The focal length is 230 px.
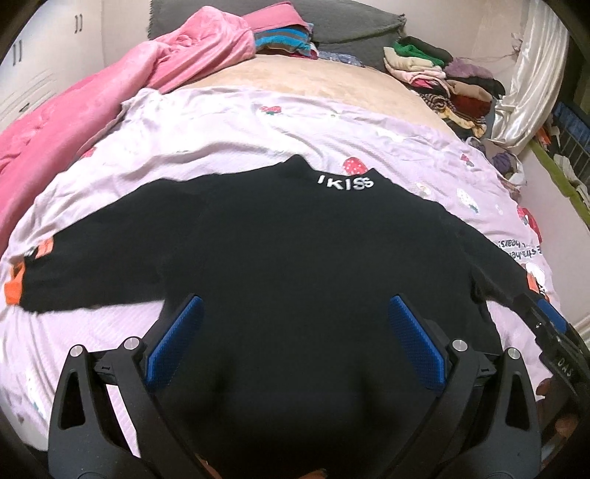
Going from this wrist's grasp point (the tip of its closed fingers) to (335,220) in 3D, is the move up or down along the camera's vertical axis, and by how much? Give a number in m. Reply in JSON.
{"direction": "up", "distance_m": 0.052}

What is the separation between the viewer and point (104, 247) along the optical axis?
0.656 feet

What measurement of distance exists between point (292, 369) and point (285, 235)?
0.460ft

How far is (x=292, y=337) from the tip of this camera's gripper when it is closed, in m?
0.078

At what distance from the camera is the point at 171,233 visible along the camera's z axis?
223 millimetres

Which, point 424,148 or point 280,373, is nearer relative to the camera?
point 280,373

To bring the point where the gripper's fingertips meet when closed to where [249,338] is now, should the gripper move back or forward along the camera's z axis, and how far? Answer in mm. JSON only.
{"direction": "forward", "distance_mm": 47}

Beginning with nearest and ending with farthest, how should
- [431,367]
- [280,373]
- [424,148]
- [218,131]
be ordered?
[431,367] < [280,373] < [218,131] < [424,148]

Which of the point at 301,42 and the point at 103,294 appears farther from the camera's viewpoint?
the point at 301,42

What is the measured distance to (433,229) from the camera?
0.298 m

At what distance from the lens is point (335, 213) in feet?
0.935

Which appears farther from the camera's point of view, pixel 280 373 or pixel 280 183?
pixel 280 183

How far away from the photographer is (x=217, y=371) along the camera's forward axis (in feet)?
0.499

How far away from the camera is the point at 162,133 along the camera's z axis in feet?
1.139

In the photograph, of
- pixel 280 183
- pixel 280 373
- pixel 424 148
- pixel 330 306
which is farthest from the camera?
pixel 424 148

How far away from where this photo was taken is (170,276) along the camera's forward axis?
192 millimetres

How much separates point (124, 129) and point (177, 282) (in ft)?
1.593

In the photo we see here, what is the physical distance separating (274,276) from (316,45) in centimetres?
192.1

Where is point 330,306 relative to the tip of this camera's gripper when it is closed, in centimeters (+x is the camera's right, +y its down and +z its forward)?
(3.5, 3.4, 7.7)

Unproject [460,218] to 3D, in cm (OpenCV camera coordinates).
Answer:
(31.6, -3.1, 35.0)

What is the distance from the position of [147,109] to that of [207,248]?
1.481 ft

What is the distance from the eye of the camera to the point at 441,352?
6.2 centimetres

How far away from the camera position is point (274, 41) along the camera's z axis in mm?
1062

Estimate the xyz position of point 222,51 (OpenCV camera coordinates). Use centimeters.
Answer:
(-33.0, -83.0, 74.4)

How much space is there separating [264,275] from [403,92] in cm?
132.9

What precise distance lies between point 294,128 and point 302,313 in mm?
379

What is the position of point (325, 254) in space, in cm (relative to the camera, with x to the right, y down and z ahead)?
(3.3, 2.1, 24.3)
